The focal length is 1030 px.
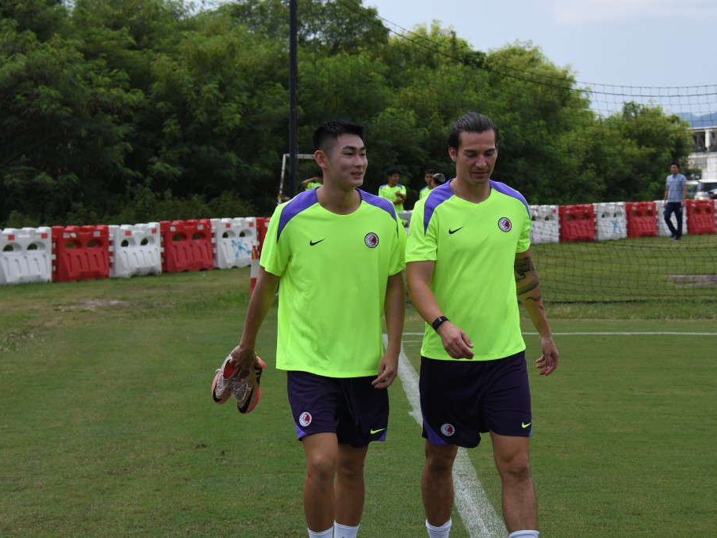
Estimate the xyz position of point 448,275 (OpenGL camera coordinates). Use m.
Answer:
(0.41, -0.03, -4.75)

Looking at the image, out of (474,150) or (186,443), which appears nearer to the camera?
(474,150)

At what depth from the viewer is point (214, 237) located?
23241 millimetres

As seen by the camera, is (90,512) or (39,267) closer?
(90,512)

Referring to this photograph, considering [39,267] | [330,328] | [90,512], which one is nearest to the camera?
[330,328]

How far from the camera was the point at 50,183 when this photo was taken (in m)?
30.9

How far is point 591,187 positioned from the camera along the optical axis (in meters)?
34.2

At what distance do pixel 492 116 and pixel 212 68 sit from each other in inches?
424

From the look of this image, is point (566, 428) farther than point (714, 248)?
No

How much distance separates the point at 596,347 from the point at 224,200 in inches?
884

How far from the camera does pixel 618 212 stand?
32687 mm

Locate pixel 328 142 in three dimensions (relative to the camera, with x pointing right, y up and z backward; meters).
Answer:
(-0.14, 0.57, -4.71)

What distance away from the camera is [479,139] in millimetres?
4757

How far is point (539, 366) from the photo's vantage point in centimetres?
517

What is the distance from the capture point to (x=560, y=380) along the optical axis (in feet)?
31.5

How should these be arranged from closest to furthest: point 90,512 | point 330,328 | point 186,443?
point 330,328 → point 90,512 → point 186,443

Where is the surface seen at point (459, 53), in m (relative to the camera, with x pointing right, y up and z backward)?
(4.33, 9.27, -44.34)

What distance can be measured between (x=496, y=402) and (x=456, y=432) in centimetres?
25

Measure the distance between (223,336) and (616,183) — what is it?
25603mm

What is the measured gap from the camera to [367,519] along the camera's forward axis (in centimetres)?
553

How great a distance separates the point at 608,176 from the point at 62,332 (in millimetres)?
24985

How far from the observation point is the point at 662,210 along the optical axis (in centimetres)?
3357

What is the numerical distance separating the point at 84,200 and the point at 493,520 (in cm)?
2921
